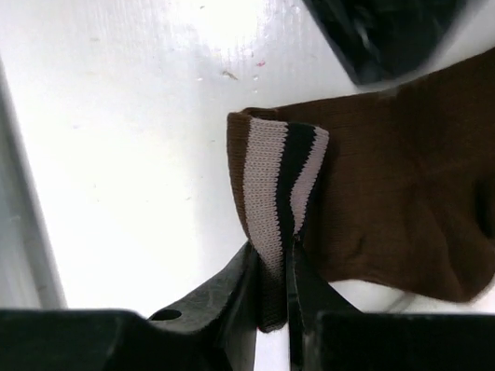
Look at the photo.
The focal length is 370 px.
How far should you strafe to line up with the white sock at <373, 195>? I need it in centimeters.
Right 4 centimeters.

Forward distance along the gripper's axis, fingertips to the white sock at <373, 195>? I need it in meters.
About 0.02 meters.

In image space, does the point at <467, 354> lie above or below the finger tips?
Below.

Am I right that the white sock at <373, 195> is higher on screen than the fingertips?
Yes.

